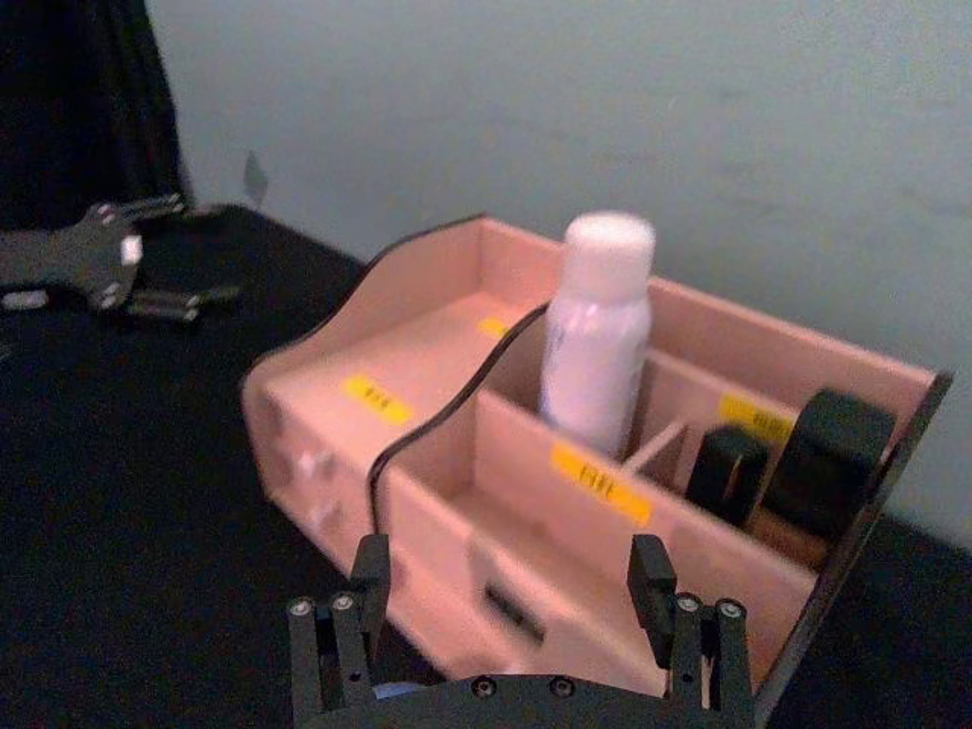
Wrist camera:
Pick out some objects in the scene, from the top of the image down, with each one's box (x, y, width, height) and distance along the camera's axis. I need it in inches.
- white spray bottle: [541, 211, 114, 246]; 9.5 in
- pink storage box: [243, 217, 706, 503]; 12.1 in
- small black box: [764, 389, 131, 150]; 7.8 in
- small black box: [686, 425, 82, 102]; 9.0 in

